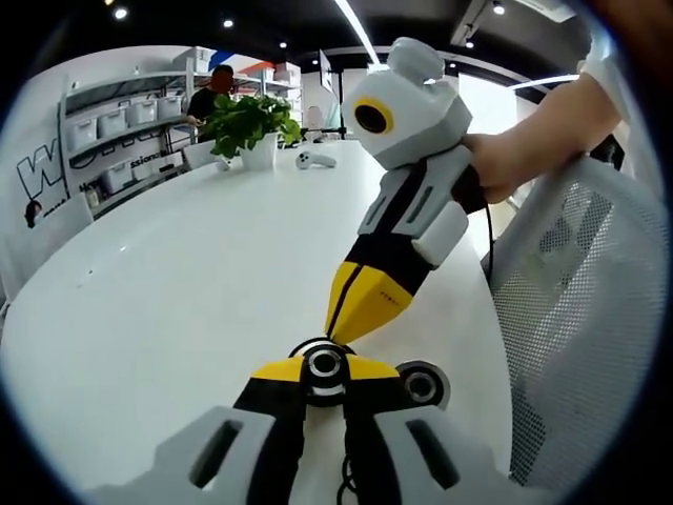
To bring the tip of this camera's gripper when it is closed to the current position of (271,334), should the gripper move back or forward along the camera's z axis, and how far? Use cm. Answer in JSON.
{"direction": "forward", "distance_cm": 4.7}

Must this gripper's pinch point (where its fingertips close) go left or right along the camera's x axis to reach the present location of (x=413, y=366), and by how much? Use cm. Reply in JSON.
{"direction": "right", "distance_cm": 4.6}

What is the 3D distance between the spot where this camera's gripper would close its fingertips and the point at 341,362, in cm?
1.0

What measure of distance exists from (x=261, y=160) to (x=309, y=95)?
5389mm

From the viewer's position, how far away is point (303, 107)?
463.1 cm

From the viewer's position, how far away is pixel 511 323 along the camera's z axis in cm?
16.1

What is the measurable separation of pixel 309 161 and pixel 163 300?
0.593m

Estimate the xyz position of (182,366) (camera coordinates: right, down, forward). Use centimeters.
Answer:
(-11.7, 8.6, 12.8)

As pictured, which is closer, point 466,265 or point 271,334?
point 271,334

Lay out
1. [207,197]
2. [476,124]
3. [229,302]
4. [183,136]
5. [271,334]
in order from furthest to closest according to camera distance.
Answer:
1. [476,124]
2. [183,136]
3. [207,197]
4. [229,302]
5. [271,334]

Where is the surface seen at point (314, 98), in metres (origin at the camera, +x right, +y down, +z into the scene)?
(-0.443, -3.980, 4.564)

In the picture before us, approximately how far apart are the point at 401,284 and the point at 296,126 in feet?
2.405

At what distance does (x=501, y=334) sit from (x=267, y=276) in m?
0.235

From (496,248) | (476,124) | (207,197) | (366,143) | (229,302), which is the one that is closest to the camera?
(366,143)

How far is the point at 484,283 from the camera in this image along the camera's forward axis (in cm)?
20.2

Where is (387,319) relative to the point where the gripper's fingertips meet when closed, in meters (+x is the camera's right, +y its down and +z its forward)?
(0.027, -0.024, 0.000)

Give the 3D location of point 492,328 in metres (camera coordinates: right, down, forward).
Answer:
(0.142, 0.064, 0.152)

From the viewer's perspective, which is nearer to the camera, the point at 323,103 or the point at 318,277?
the point at 318,277

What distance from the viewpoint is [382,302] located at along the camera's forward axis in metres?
0.112

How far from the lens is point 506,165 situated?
4.62 inches

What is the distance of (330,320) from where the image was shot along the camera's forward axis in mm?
132

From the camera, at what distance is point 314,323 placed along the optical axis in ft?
0.565

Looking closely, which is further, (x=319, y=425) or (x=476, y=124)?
(x=476, y=124)

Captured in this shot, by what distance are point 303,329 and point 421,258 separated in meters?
0.107

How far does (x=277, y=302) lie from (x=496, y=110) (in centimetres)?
623.0

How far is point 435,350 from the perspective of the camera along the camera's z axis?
0.144 m

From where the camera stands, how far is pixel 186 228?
33.1 cm
